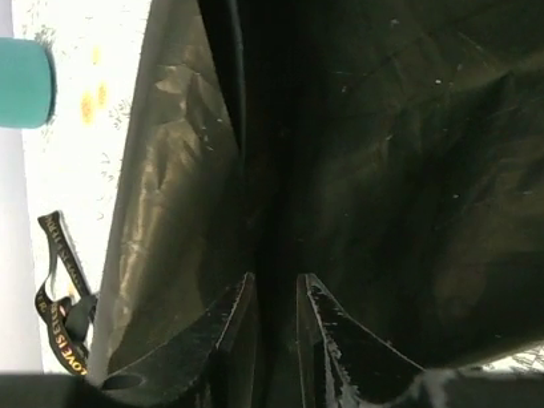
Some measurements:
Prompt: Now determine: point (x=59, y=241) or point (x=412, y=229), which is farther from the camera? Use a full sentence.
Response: Ranking point (x=59, y=241) and point (x=412, y=229) by depth, the farther comes out as point (x=59, y=241).

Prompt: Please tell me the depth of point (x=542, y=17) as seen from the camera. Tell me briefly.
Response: The camera is separated from point (x=542, y=17) by 11.0 cm.

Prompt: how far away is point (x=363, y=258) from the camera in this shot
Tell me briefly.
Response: By my estimate, point (x=363, y=258) is 16.3 cm from the camera.

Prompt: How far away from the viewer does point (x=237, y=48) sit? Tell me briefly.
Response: Point (x=237, y=48) is at a depth of 14.1 cm.

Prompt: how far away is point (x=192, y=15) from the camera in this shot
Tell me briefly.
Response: Looking through the camera, point (x=192, y=15) is about 13.4 cm away.

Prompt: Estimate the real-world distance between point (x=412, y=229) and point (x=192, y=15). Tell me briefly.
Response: Point (x=412, y=229) and point (x=192, y=15) sit about 8.2 cm from each other.

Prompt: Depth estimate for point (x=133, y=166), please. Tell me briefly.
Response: From the lens, point (x=133, y=166) is about 14.2 cm away.

